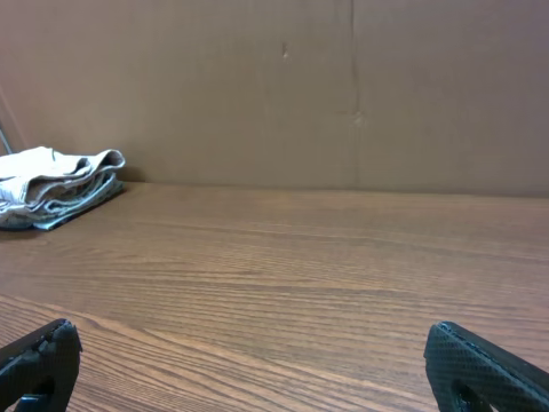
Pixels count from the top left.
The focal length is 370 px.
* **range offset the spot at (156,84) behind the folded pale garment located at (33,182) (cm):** 8.7
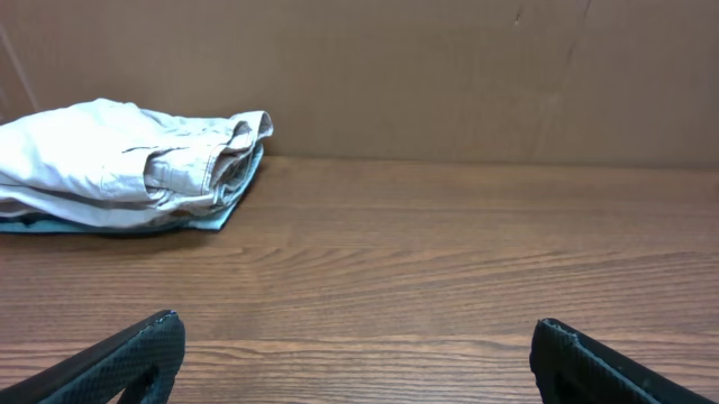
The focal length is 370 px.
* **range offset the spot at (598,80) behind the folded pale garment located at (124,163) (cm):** 24.8
